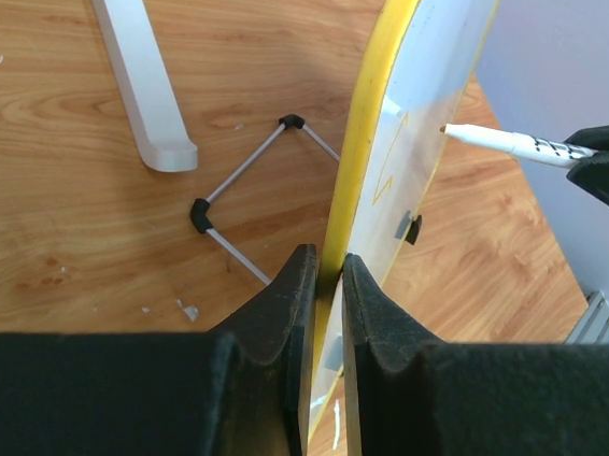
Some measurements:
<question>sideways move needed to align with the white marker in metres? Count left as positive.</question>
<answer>-0.091</answer>
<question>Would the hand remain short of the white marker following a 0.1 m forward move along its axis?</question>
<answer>No.</answer>
